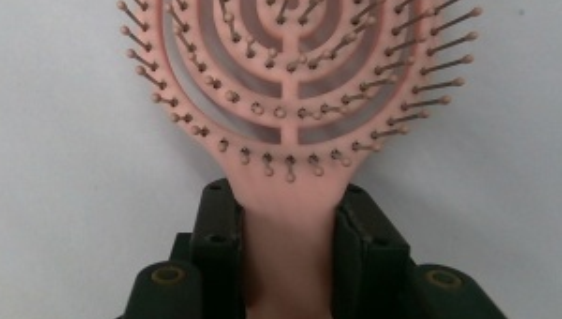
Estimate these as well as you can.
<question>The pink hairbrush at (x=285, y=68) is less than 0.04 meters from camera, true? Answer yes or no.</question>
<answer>no</answer>
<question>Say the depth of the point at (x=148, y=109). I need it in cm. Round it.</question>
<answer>Somewhere near 11 centimeters.</answer>
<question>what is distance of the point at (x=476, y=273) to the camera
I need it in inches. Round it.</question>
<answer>Depth: 5 inches.</answer>
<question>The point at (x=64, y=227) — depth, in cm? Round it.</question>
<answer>Maybe 11 centimeters.</answer>
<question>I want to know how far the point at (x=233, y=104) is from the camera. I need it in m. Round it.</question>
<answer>Its depth is about 0.08 meters.</answer>
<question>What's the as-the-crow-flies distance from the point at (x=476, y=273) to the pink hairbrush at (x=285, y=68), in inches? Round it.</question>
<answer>approx 3 inches</answer>
